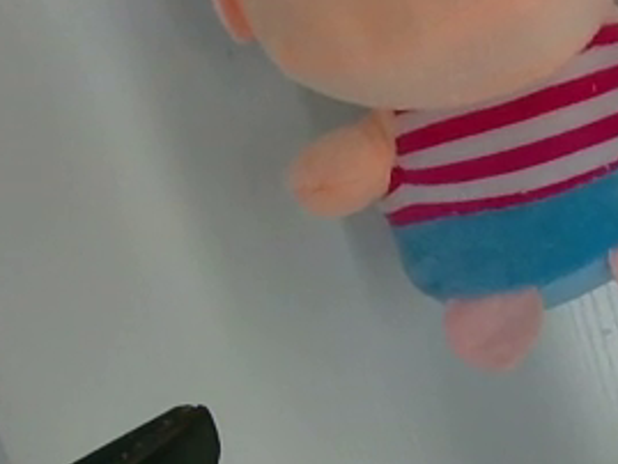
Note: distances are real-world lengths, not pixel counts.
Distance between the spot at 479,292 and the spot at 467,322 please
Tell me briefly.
Estimated: 1.0 cm.
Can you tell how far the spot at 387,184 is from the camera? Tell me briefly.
25.0 cm, roughly.
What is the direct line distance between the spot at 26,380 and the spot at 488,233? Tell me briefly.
Somewhere around 20.0 cm.
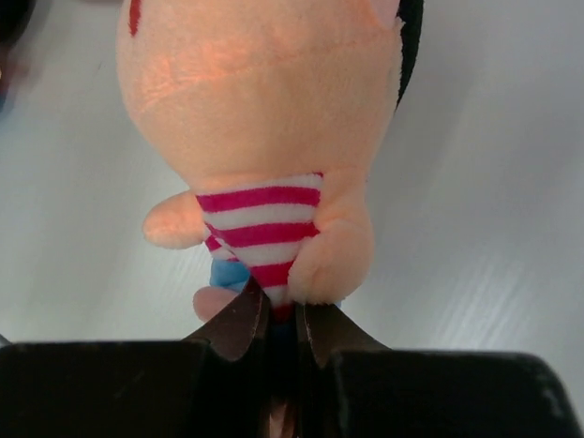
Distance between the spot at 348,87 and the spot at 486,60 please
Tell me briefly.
Estimated: 18.3 cm.
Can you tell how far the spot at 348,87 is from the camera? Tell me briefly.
9.0 cm, roughly.
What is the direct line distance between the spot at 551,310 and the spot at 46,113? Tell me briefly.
Somewhere around 42.4 cm.
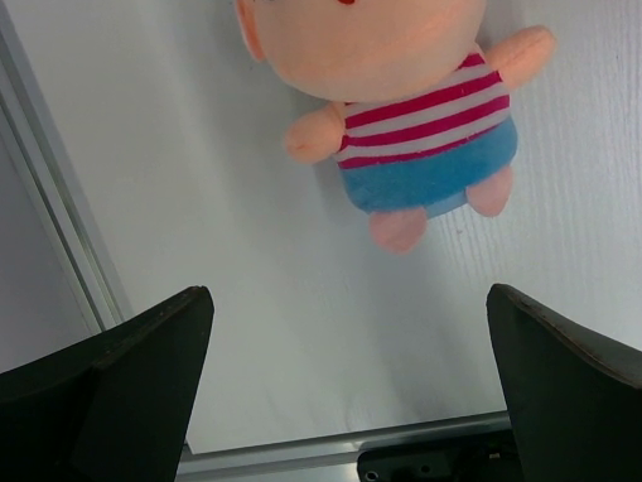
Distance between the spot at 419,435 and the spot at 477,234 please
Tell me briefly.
Estimated: 15.7 cm.
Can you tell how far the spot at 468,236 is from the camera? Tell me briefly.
30.1 cm, roughly.
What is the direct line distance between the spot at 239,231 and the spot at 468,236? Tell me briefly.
Somewhere around 14.7 cm.
